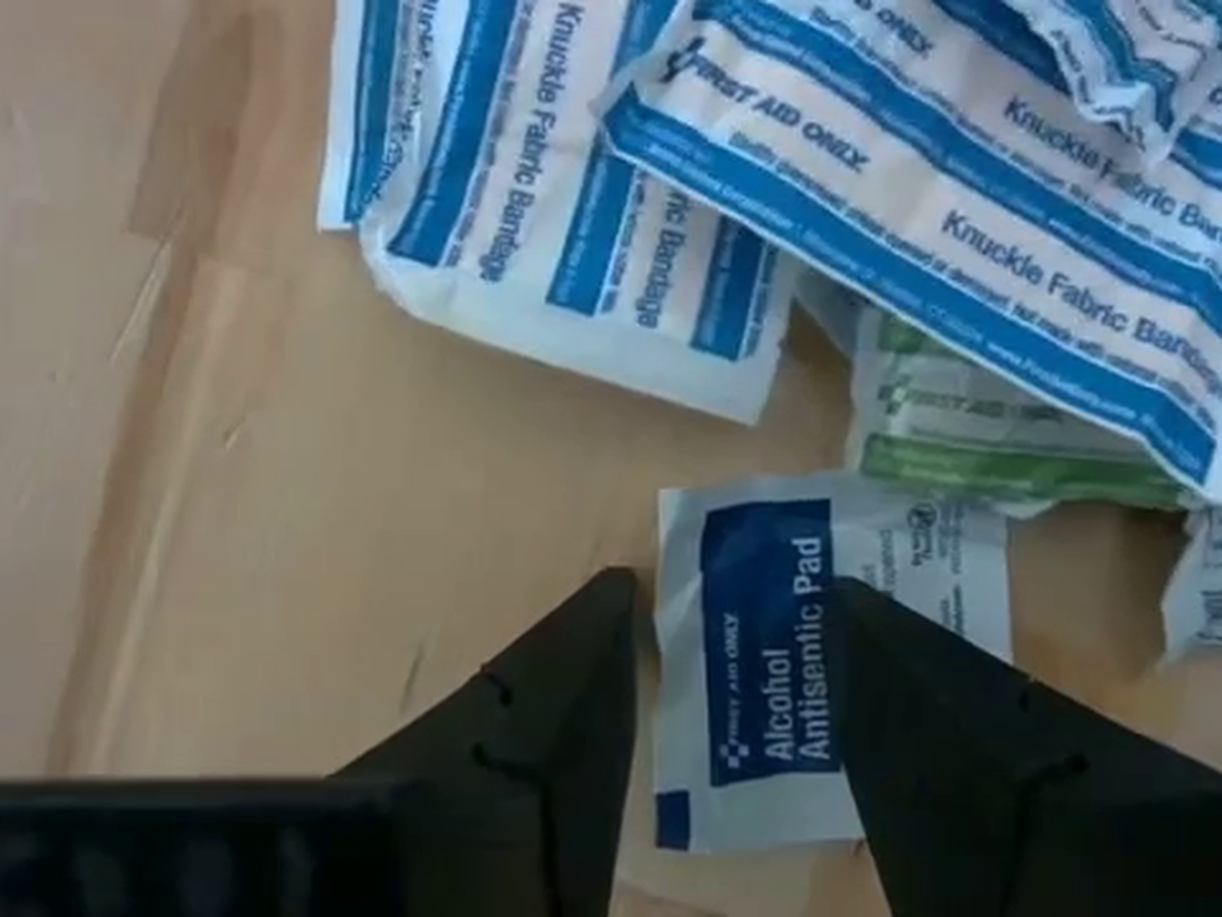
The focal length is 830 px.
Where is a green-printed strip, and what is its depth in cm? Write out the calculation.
Pixel: (999, 475)
Opposite edges: (864, 457), (1178, 493)
Apparent size = sqrt((1178 - 864)^2 + (493 - 457)^2) = 316 px
Actual size ≈ 3.9 cm
Distance = focal length * actual size / apparent size = 830 * 3.9 / 316 = 10.2 cm
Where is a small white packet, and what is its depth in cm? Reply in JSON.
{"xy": [762, 536], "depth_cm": 10.9}
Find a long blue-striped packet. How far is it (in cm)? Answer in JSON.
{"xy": [869, 126], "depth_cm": 9.2}
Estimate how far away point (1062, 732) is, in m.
0.066
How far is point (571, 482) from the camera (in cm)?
10.8
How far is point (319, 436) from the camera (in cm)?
10.5
